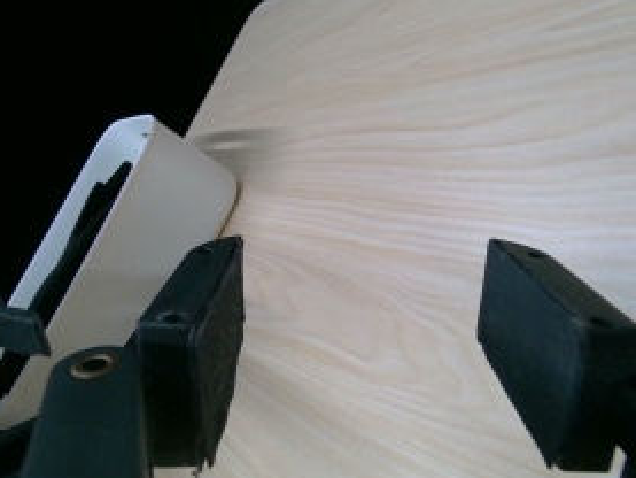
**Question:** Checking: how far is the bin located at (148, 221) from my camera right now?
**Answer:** About 388 mm.

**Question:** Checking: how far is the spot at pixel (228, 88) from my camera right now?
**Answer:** About 607 mm.

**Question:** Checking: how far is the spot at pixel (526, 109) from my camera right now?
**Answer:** About 246 mm.

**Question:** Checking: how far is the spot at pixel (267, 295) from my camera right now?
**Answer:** About 343 mm.

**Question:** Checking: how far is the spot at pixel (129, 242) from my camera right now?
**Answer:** About 381 mm.

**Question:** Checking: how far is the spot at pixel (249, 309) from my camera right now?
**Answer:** About 354 mm.

